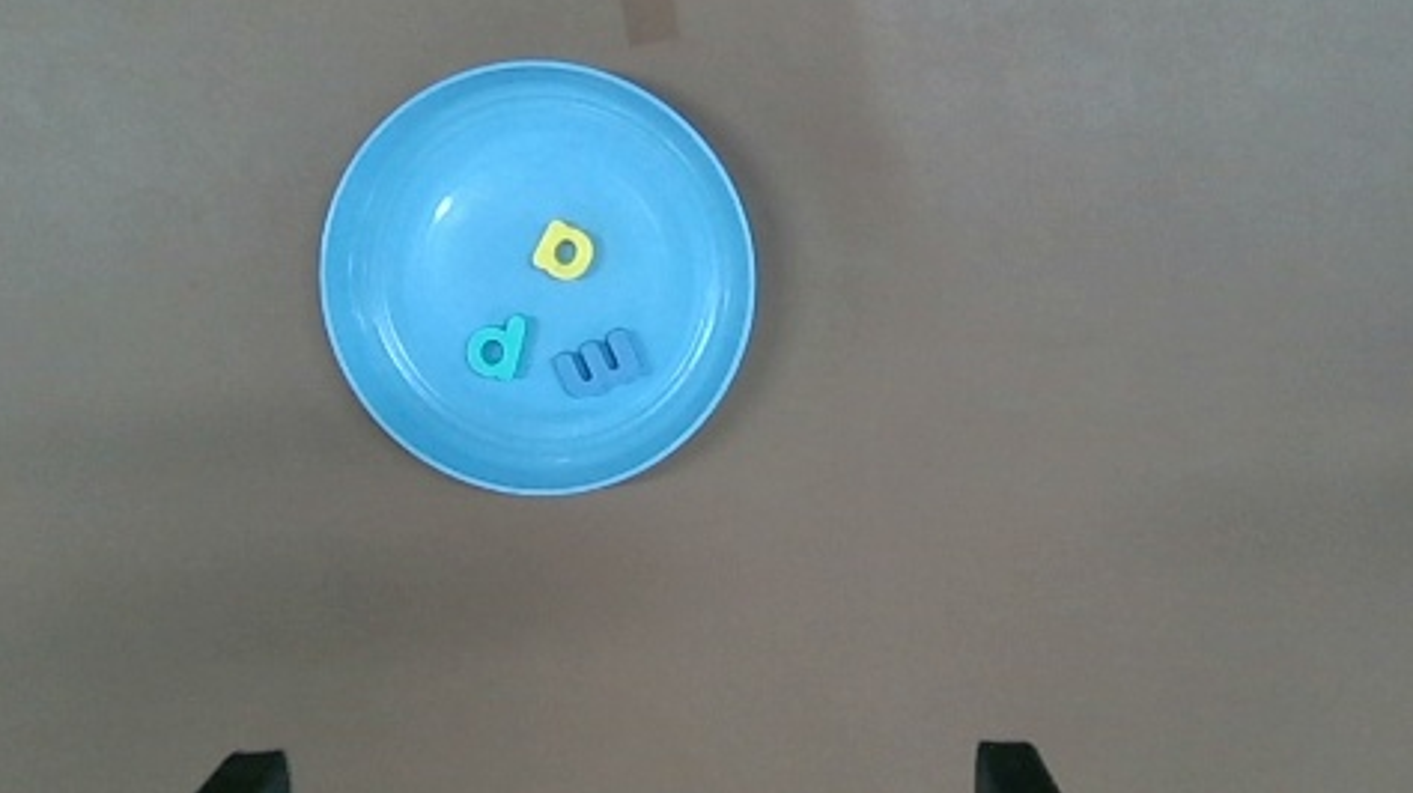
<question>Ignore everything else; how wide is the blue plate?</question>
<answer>197 mm</answer>
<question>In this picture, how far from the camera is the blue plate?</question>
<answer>549 mm</answer>
